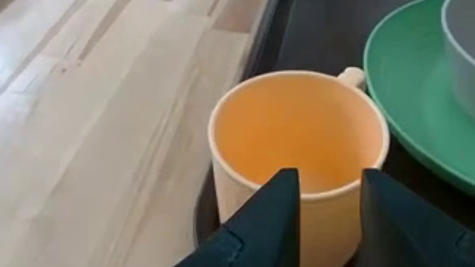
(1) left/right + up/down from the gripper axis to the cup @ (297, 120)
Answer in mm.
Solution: left by 8 millimetres, down by 41 millimetres
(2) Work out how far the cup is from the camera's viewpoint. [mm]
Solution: approx. 270 millimetres
